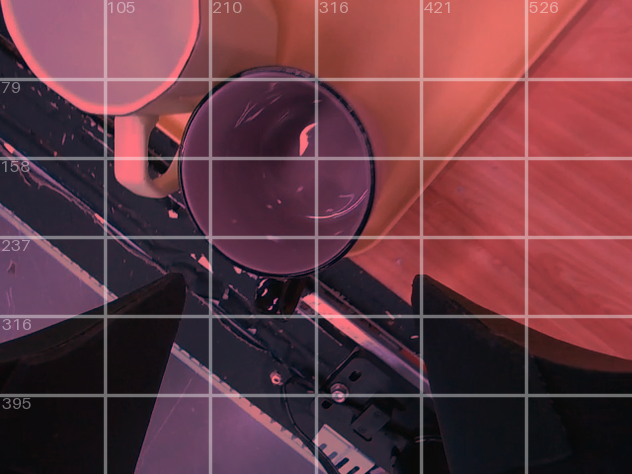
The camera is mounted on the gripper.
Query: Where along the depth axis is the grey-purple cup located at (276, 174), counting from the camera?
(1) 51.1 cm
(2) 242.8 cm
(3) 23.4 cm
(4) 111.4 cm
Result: 3
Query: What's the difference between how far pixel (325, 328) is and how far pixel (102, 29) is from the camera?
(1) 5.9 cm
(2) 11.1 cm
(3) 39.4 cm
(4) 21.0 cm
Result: 2
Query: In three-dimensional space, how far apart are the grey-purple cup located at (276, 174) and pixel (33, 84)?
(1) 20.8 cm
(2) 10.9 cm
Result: 1
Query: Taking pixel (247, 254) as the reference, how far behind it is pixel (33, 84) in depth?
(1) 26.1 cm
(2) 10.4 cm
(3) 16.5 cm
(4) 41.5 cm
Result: 2
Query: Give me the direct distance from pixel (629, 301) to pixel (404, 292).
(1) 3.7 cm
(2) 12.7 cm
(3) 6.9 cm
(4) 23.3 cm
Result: 2
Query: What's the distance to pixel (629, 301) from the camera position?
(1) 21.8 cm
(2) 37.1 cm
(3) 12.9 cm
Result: 1
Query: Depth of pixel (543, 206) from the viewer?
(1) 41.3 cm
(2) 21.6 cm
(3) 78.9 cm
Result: 2
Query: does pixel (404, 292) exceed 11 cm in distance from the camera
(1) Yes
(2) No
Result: 1
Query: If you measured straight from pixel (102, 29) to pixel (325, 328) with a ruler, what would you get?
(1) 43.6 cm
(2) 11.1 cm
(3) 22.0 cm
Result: 3
